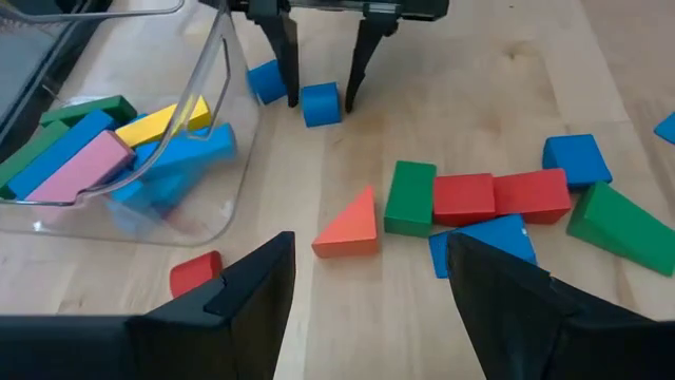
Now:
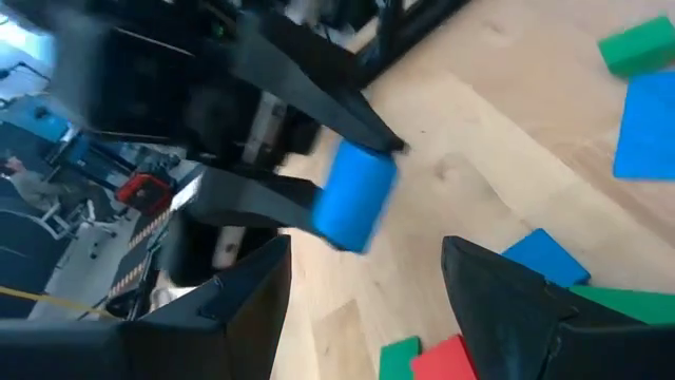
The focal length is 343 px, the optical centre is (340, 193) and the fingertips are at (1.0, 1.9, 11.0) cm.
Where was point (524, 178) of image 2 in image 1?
[584, 97]
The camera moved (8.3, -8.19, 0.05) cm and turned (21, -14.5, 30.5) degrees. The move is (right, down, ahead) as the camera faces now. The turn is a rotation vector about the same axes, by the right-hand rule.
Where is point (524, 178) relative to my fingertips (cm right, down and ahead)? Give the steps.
In image 1: (584, 97)
Lens distortion: small
Without the rotation = (584, 97) rotated by (-21, 14.5, -30.5) degrees = (637, 69)
Disparity in x = 637 − 524 = 113 px
Pixels from centre = 637 − 340 = 297 px
Depth = (focal length × move right − pixels from centre × move ahead) / disparity = (343 × 8.3 − 297 × 0.05) / 113 = (2846.9 − 14.85) / 113 = 2832.05 / 113 = 25.1 cm
Right of the camera = (x − centre x) × depth / focal length = (524 − 340) × 25.1 / 343 = 13.5 cm
Down from the camera = (y − centre y) × depth / focal length = (178 − 193) × 25.1 / 343 = -1.1 cm
Offset = (right, down, depth) − fingertips = (13.5, -1.1, 25.1) − (1.0, 1.9, 11.0) = (12.5, -3.0, 14.1) cm
Between the fingers? no
